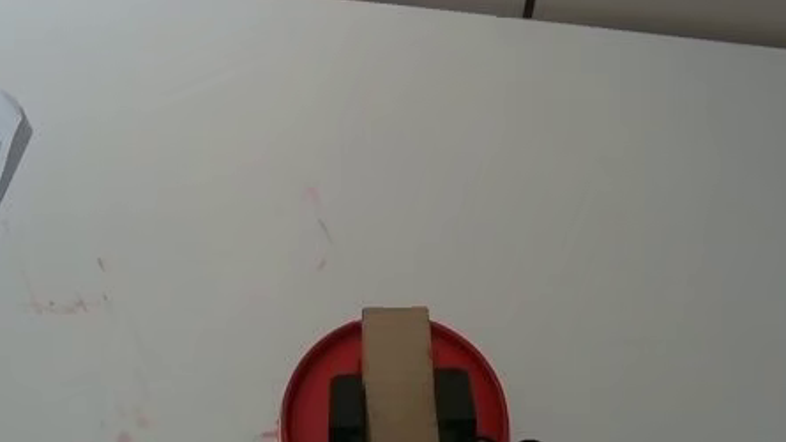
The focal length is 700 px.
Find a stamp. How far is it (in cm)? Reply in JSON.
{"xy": [398, 402], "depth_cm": 16.3}
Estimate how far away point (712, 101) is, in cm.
30.4
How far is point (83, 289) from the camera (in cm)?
23.8
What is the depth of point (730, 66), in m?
0.318
